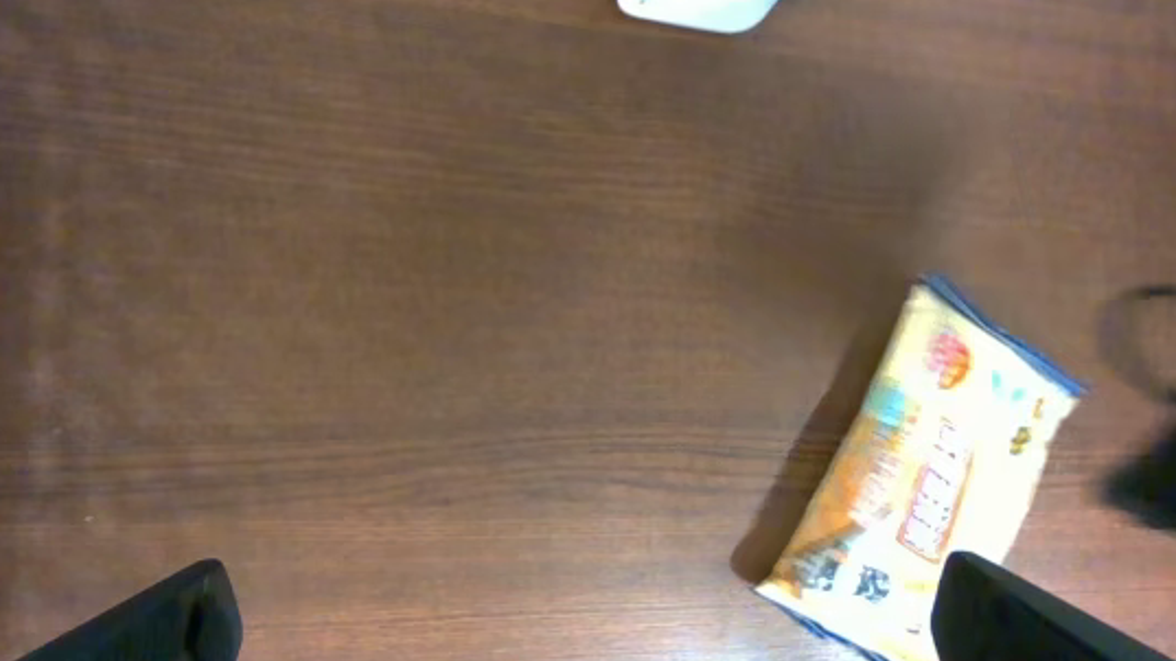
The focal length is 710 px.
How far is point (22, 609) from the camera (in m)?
0.340
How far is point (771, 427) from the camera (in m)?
0.438
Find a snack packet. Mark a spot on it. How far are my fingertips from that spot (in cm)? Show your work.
Where the fingertips would meet: at (582, 597), depth ~ 9.5 cm
Snack packet: at (927, 489), depth ~ 43.0 cm
Forward = object depth - fingertip depth = 43.0 - 9.5 = 33.5 cm
Right of the fingertips ~ 20.6 cm
Down from the fingertips ~ 5.3 cm
Total distance = sqrt(forward**2 + right**2 + down**2) = sqrt(33.5**2 + 20.6**2 + 5.3**2) = 39.7 cm
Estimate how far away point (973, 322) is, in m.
0.449
